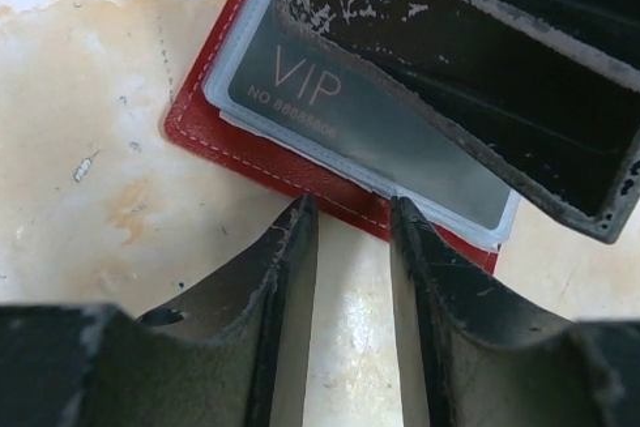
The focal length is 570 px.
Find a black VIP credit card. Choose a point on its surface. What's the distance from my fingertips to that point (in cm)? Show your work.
Where the fingertips would meet: at (350, 210), depth ≈ 14.9 cm
Black VIP credit card: at (301, 90), depth ≈ 14.8 cm
Forward = object depth - fingertip depth = 14.8 - 14.9 = -0.1 cm
Right of the fingertips ≈ -1.3 cm
Down from the fingertips ≈ -3.1 cm
Straight-line distance = sqrt(forward^2 + right^2 + down^2) = sqrt((-0.1)^2 + (-1.3)^2 + (-3.1)^2) = 3.4 cm
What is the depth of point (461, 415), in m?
0.057
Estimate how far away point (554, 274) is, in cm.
18.5
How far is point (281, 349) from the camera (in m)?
0.087
